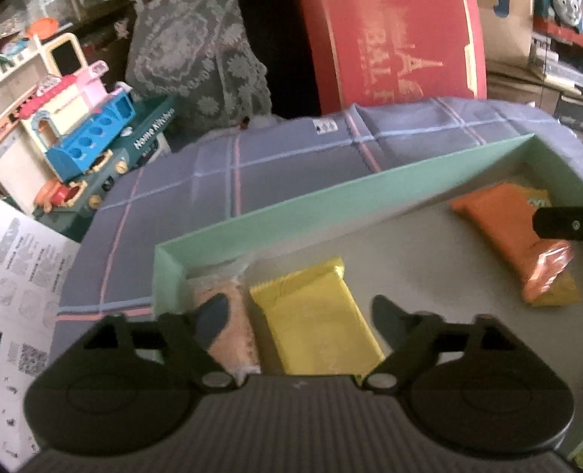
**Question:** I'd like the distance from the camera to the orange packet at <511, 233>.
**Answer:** ~17.7 cm

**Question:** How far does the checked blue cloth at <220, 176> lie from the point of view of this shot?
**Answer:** ~32.5 cm

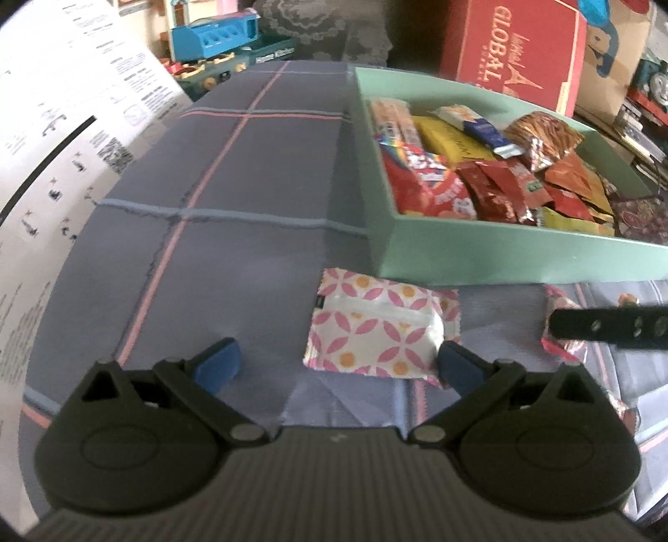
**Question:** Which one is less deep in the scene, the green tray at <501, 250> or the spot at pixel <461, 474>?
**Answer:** The spot at pixel <461, 474>

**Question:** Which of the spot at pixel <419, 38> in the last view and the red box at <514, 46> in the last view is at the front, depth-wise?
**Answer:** The red box at <514, 46> in the last view

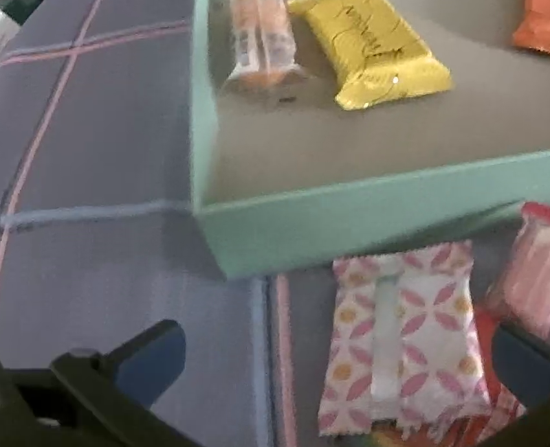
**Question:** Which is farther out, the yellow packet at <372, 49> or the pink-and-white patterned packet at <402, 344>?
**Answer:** The yellow packet

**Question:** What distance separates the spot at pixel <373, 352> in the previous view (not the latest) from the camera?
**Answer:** ~15.0 cm

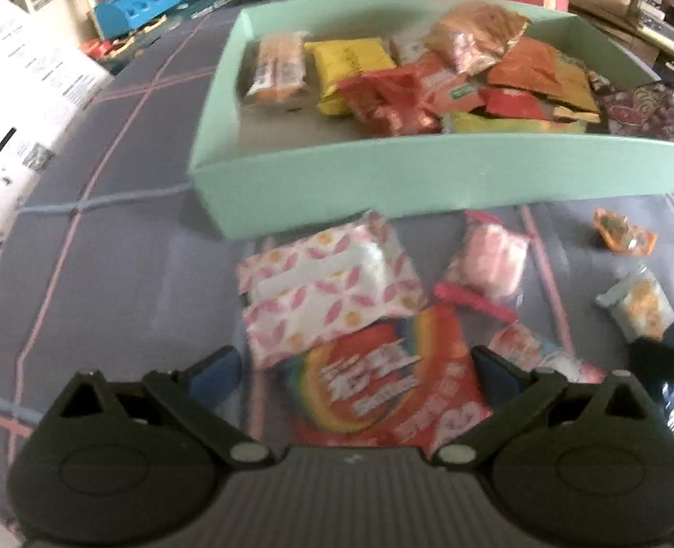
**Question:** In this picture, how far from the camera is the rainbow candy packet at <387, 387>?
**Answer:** ~13.3 cm

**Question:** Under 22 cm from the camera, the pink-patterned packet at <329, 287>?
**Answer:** Yes

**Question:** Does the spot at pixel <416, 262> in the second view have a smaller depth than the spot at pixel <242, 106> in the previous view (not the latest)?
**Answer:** Yes

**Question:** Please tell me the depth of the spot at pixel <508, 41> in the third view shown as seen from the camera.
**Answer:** ~29.4 cm

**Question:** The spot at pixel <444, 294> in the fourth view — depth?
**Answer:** ~16.0 cm

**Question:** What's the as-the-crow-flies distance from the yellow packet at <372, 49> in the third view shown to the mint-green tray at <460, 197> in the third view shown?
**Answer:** ~12.1 cm

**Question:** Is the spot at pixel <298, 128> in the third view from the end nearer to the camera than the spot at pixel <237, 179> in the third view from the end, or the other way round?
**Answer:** The spot at pixel <237, 179> in the third view from the end

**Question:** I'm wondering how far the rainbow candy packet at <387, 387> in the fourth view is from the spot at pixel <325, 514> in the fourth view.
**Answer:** ~9.0 cm

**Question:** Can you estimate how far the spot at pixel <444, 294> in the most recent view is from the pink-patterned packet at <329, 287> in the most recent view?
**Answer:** ~5.4 cm

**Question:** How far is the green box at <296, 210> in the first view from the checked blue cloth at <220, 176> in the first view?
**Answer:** ~16.0 cm

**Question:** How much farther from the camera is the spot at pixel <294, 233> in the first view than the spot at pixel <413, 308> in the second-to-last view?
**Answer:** 3.3 cm

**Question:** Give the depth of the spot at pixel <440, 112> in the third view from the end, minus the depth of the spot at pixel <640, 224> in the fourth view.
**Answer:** 9.8 cm

